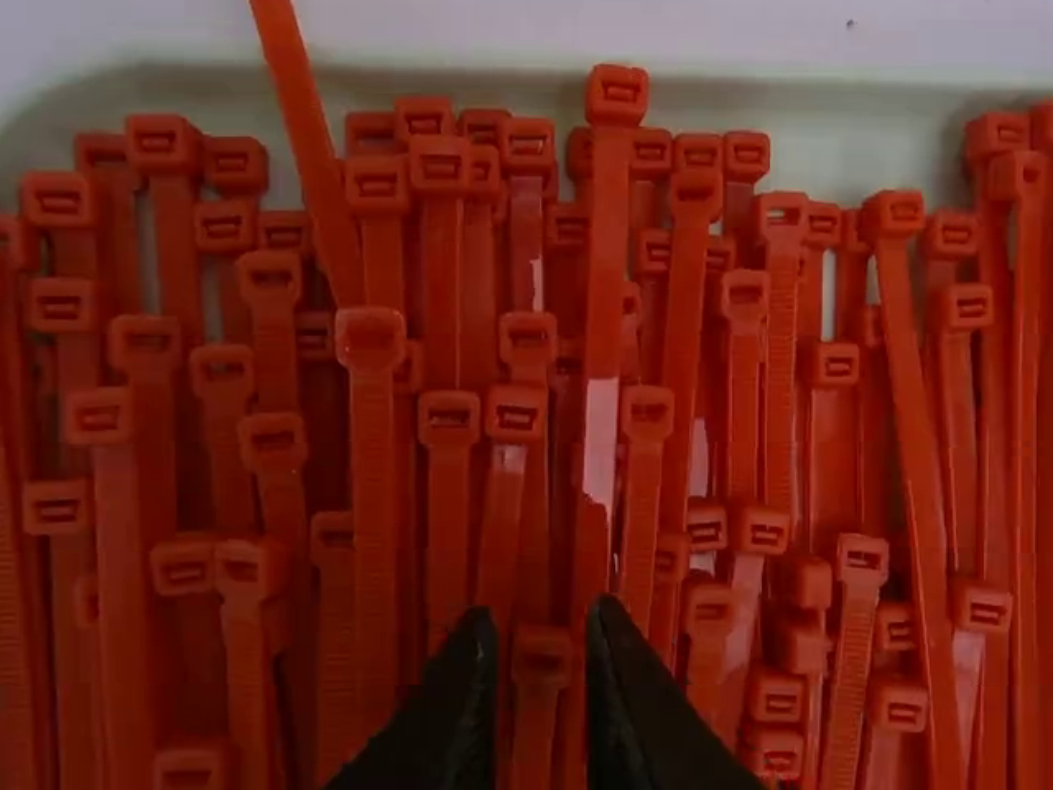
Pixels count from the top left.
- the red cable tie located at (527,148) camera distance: 4.2 in
